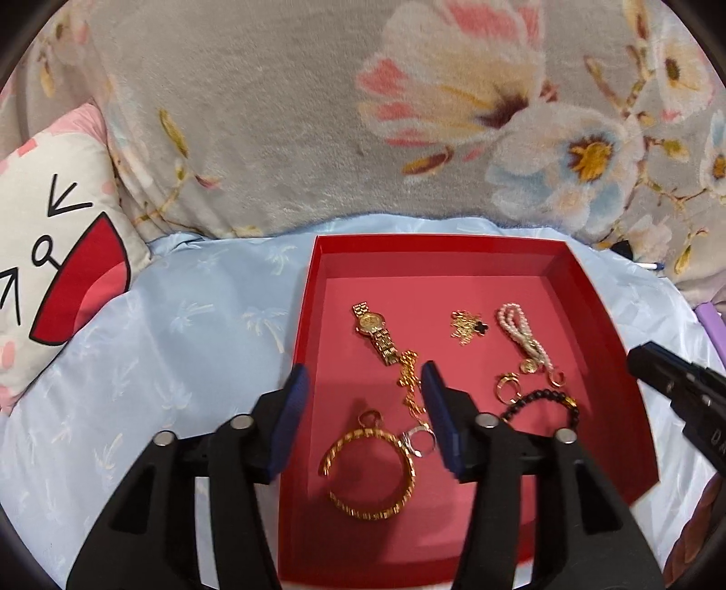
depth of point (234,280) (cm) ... 26.5
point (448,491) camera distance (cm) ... 13.8
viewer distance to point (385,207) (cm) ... 31.8
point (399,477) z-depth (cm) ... 14.6
